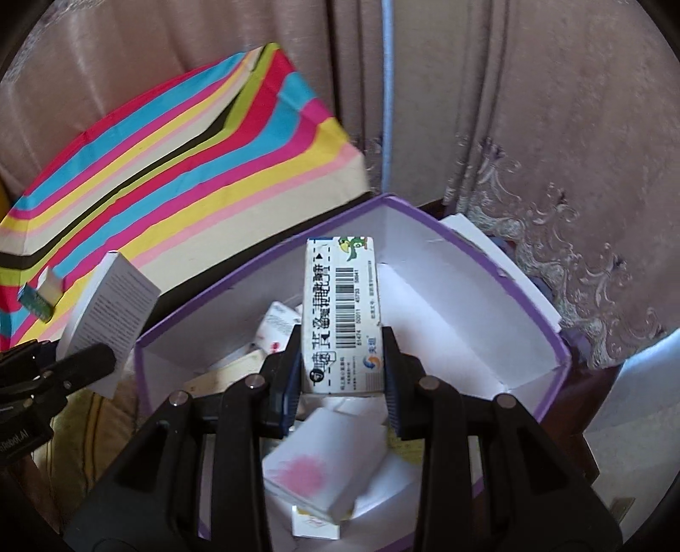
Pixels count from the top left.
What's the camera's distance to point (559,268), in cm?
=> Around 63.6 cm.
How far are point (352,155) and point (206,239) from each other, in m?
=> Just about 0.199 m.
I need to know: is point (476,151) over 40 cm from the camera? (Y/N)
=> Y
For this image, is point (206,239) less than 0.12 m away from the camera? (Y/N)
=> N
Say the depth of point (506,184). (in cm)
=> About 69.3 cm.
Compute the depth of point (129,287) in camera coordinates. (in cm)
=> It's about 11.1 cm away.
